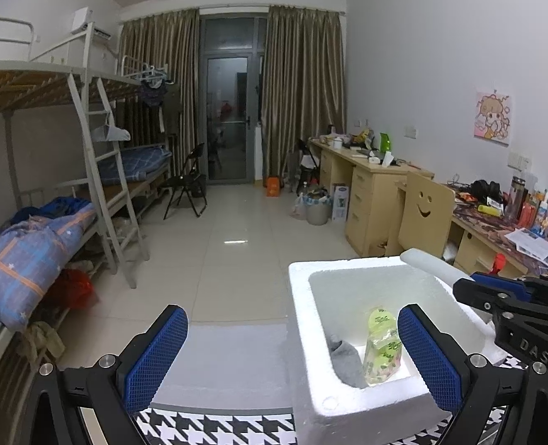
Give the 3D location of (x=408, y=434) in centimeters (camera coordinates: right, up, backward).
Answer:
(14.4, -23.4, -17.9)

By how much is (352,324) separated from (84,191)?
2509 millimetres

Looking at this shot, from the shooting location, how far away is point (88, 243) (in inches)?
70.04

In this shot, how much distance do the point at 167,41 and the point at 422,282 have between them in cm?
392.2

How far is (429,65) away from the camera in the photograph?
1480mm

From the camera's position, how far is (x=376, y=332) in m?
0.256

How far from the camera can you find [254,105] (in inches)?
133.26

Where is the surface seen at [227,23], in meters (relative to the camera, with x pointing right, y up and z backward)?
(-0.738, 2.893, -2.838)

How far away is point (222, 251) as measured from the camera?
6.677 ft

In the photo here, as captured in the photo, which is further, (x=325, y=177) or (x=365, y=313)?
(x=325, y=177)

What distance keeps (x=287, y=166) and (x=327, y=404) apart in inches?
130.41

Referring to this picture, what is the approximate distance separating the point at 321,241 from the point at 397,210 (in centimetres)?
96.3

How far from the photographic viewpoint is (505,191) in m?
0.992

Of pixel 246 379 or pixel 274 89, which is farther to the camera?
pixel 274 89

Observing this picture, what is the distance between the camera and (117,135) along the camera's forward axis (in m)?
1.430

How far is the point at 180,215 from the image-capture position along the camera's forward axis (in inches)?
106.74

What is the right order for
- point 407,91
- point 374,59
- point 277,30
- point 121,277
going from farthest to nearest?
point 277,30 > point 374,59 > point 407,91 > point 121,277

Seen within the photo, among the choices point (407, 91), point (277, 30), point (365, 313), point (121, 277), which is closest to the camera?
point (365, 313)

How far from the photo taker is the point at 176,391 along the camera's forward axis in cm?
26.4

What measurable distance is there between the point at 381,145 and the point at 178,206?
2370mm

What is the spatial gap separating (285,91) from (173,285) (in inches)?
112.37

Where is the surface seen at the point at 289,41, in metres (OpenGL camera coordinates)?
(0.169, 2.515, -2.888)

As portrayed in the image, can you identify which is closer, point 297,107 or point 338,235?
point 338,235
